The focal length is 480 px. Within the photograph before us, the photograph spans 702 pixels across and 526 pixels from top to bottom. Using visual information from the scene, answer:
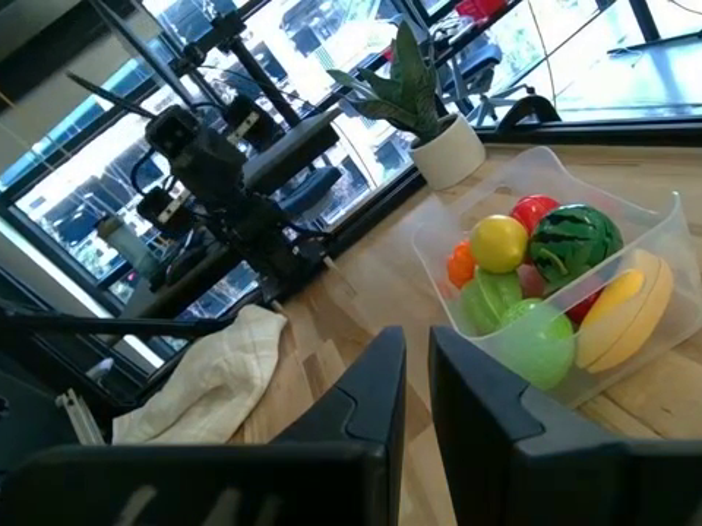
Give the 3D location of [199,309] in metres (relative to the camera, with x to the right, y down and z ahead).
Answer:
(-0.331, 0.101, 1.055)

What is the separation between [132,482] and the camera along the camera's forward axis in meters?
0.037

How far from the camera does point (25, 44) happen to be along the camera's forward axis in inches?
103.32

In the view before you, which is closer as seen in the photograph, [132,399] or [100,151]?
[132,399]

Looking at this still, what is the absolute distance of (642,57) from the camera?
8.637ft

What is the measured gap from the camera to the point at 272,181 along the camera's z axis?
1047 millimetres

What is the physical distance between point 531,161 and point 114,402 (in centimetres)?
68.1

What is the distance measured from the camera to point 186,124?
1.912 ft

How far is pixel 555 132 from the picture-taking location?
578mm

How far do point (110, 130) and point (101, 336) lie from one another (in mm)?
2482

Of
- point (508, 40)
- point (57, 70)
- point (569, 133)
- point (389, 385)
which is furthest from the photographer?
point (508, 40)

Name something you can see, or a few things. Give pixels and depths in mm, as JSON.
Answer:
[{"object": "tupperware", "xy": [660, 278], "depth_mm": 252}, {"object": "produce", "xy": [536, 281], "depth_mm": 338}]

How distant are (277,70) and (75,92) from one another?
46.63 inches

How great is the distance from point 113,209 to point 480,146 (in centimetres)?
289.5

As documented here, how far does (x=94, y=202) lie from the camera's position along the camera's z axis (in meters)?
2.995

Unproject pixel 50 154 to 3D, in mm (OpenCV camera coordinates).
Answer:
(-1757, -638, 2835)

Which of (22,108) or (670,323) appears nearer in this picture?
(670,323)

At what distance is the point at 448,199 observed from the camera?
2.173 feet
